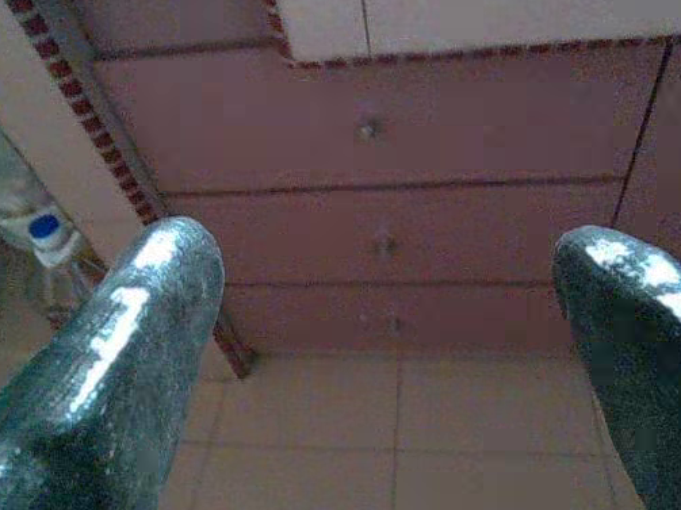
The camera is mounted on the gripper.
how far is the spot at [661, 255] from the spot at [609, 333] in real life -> 0.014 m
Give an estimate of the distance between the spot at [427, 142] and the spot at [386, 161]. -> 0.047 m
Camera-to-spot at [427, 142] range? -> 0.501 m
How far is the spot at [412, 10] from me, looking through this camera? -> 0.348 m
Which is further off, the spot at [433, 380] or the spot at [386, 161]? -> the spot at [433, 380]
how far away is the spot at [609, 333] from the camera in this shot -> 0.080 m
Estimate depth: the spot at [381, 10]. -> 0.351 m
